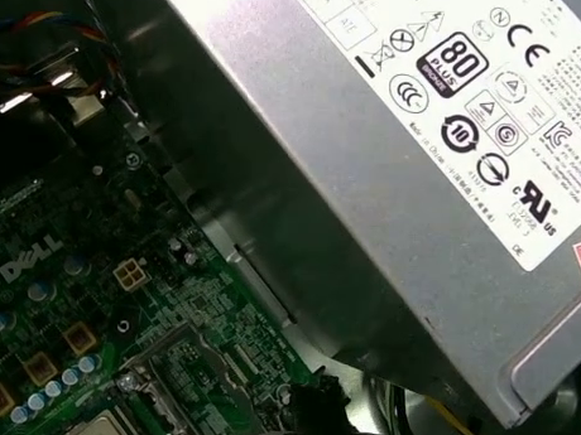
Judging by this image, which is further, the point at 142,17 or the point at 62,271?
the point at 62,271

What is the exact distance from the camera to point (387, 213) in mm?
81

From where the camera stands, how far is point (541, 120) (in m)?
0.088

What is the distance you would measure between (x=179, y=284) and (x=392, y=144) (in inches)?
5.88

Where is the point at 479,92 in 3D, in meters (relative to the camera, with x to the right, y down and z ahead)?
(0.033, -0.022, 0.088)

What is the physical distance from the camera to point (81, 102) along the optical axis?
0.193m

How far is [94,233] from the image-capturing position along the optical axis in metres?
0.212

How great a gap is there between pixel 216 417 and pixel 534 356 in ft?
0.507

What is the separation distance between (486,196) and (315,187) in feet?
0.096

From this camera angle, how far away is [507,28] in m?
0.091

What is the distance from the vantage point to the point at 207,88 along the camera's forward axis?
98mm

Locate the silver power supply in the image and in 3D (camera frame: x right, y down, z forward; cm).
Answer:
(414, 115), at (2.1, -1.8, 8.5)

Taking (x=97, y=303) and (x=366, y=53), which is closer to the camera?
(x=366, y=53)

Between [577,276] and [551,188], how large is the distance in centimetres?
1.6

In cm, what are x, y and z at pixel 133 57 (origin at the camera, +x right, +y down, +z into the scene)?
(-4.6, -4.7, 14.3)

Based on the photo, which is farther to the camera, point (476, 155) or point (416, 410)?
point (416, 410)

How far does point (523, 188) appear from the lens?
0.085m

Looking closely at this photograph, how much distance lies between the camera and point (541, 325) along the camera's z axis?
0.081 meters
